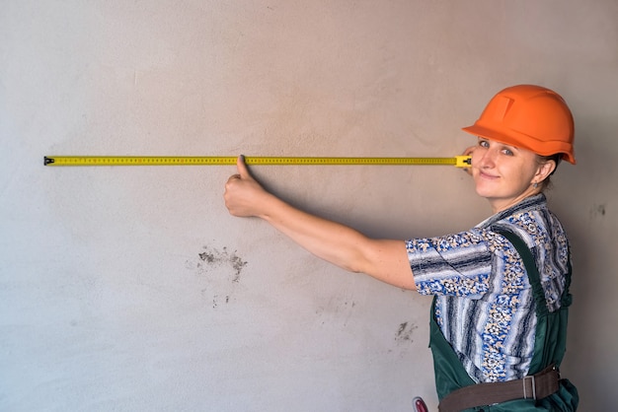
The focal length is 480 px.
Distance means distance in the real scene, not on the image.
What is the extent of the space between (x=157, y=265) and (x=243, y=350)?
1.40 ft

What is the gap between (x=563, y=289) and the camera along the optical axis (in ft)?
4.90

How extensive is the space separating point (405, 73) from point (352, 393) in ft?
4.17

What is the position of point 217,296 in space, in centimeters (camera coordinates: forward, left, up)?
(160, 30, -30)

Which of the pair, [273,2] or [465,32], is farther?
[465,32]

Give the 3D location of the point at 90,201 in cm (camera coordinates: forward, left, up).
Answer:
(140, 64, 1)

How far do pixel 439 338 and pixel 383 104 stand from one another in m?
0.87

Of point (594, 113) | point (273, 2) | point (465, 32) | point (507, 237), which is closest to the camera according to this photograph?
point (507, 237)

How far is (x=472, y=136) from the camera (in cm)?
204

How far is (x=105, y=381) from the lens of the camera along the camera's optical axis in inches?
58.2

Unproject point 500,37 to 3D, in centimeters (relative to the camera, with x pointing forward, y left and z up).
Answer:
(208, -83, 73)

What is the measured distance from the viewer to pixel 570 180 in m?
2.38

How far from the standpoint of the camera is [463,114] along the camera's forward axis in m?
2.02

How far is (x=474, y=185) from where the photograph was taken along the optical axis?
2.09m

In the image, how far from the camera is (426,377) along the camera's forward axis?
6.78 ft

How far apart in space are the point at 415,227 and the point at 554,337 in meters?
0.66

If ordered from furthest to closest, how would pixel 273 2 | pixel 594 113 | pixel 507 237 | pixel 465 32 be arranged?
pixel 594 113 → pixel 465 32 → pixel 273 2 → pixel 507 237

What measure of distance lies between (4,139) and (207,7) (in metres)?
0.70

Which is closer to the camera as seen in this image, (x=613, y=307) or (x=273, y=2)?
(x=273, y=2)

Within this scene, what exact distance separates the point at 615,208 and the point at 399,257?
1848 millimetres

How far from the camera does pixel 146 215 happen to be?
1.47 m

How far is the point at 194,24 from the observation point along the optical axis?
147 centimetres

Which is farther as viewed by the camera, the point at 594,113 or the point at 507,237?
the point at 594,113
